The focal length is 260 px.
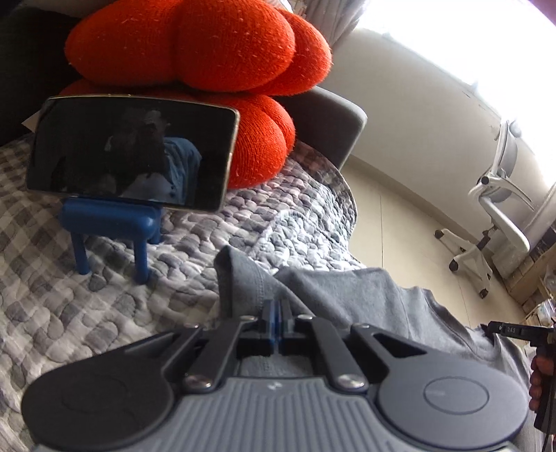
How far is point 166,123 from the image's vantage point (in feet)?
0.50

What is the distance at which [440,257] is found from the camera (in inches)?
53.39

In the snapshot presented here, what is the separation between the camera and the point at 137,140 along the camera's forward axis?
149mm

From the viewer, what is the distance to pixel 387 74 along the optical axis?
4.630 ft

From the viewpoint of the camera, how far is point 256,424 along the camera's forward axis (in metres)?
0.05

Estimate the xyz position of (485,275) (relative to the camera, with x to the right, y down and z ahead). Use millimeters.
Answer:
(1349, 195, 1247)

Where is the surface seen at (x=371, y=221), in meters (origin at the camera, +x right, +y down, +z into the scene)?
(0.516, -0.125, 1.312)

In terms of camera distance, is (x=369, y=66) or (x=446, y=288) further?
(x=369, y=66)

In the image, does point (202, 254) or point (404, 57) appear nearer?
point (202, 254)

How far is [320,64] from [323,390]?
31.3 centimetres

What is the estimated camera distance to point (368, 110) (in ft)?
5.27

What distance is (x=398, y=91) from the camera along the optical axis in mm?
1450

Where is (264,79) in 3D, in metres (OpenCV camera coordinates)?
(-0.010, -0.166, 0.224)

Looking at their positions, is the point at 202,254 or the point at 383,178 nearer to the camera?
the point at 202,254

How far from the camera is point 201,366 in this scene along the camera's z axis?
6.8cm

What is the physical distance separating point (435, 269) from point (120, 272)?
1.44m

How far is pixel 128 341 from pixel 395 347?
15.4 cm

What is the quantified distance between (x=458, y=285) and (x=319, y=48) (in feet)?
4.79

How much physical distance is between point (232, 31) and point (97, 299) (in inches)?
9.19

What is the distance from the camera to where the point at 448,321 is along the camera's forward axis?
0.26 meters

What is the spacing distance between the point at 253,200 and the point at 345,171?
158.9cm

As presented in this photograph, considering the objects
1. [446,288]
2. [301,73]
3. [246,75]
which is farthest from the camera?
[446,288]

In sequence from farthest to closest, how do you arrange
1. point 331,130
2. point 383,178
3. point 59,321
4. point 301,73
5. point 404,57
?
point 383,178
point 404,57
point 331,130
point 301,73
point 59,321
